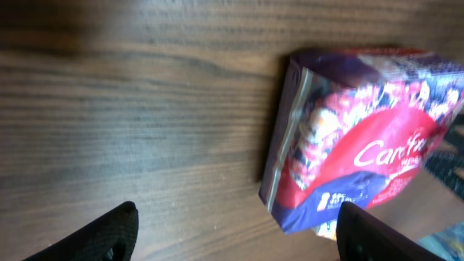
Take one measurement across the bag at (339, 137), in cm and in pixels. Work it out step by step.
True size: about 10.8 cm
Endpoints: (275, 123), (424, 157)
Apparent size = sqrt((424 - 275)^2 + (157 - 123)^2) = 153 px
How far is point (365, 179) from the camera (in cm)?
15.3
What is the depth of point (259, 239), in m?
0.27
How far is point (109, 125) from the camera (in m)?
0.13
